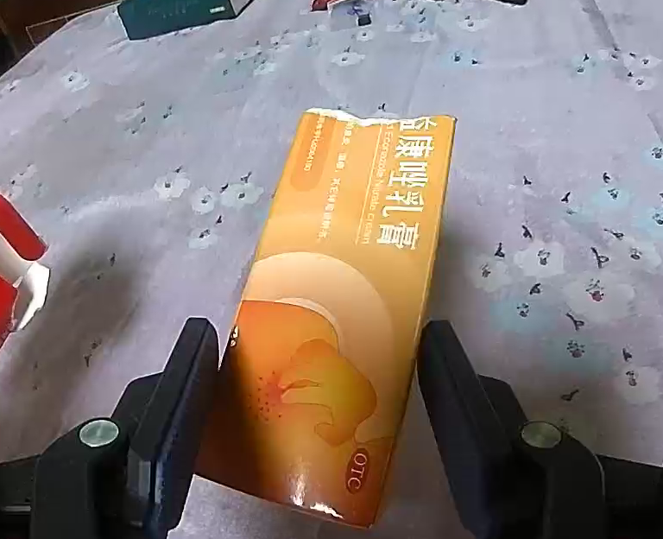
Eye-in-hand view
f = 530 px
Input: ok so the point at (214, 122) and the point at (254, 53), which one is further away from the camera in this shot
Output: the point at (254, 53)
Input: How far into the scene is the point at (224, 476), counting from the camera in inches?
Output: 4.7 in
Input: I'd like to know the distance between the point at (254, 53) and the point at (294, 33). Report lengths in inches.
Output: 1.7 in
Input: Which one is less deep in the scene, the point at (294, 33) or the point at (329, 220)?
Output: the point at (329, 220)
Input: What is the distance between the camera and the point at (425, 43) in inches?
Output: 14.2 in
